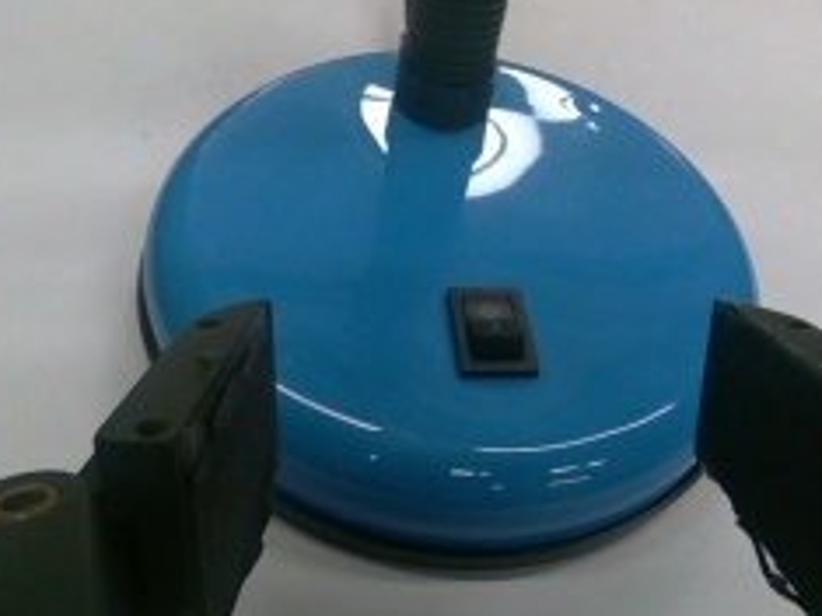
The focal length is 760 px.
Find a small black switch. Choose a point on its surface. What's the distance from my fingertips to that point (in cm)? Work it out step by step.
Where the fingertips would meet: pixel (481, 386), depth: about 11.2 cm
Small black switch: pixel (487, 309), depth: about 14.9 cm
Ahead = object depth - fingertip depth = 14.9 - 11.2 = 3.7 cm
Right of the fingertips: about 0.5 cm
Down from the fingertips: about -1.3 cm
Total distance = sqrt(ahead^2 + right^2 + down^2) = sqrt(3.7^2 + 0.5^2 + (-1.3)^2) = 4.0 cm
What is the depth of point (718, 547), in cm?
15.3
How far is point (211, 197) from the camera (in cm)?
16.3
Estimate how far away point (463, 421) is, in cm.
13.7
